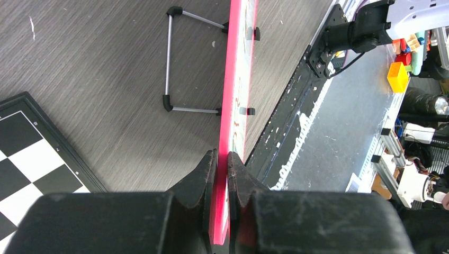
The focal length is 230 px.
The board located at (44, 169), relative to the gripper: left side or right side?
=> Left
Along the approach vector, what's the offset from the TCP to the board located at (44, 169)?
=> About 1.8in
